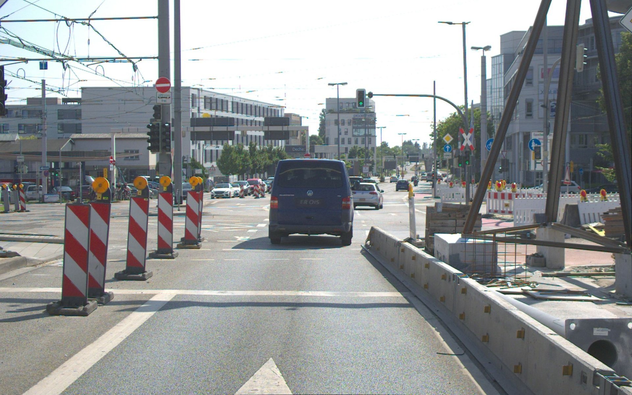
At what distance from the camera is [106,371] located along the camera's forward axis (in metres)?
8.68

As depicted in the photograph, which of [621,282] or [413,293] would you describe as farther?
[621,282]

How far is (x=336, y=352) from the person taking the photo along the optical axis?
9.88 metres

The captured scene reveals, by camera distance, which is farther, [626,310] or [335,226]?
[335,226]

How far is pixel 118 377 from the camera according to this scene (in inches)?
337

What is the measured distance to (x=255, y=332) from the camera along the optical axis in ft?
35.9

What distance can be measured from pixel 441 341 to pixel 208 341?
2.20 metres

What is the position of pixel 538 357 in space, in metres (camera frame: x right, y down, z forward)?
(1.52, 1.10, 7.62)

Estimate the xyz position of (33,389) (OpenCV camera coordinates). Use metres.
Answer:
(-1.98, 1.38, 7.96)

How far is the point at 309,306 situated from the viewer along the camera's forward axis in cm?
1327

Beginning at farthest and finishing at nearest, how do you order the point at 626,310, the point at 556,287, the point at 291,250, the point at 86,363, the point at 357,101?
the point at 357,101 > the point at 291,250 > the point at 556,287 > the point at 626,310 > the point at 86,363

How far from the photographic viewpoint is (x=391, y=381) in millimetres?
8425

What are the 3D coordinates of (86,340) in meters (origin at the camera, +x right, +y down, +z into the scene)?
(-2.10, 1.35, 10.41)

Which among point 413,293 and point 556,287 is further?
point 556,287

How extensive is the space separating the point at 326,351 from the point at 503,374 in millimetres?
1822

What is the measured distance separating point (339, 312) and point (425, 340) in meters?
2.25

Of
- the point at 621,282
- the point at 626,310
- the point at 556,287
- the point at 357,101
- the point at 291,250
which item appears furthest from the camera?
the point at 357,101

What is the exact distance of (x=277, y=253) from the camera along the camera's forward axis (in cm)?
2225

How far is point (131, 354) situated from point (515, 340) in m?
3.27

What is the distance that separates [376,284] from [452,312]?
396 centimetres

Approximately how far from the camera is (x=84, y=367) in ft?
29.3

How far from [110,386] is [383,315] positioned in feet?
16.1

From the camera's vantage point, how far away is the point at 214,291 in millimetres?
14831
